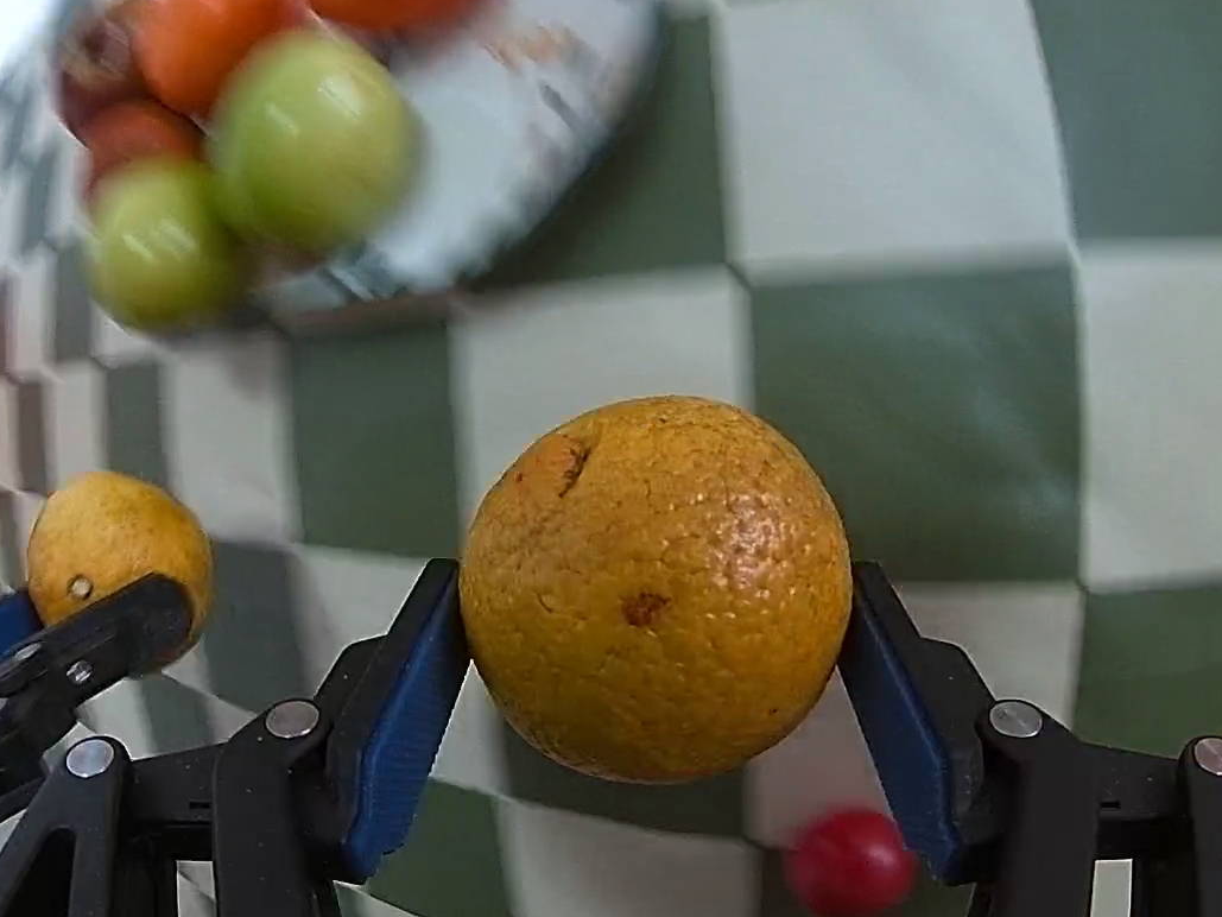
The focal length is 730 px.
**Can you estimate how wide the round yellow orange at (658, 577) actually is?
Options: 3 cm | 5 cm | 11 cm**
5 cm

**Estimate depth: the round yellow orange at (658, 577).
Options: 9 cm | 17 cm | 12 cm | 24 cm**
9 cm

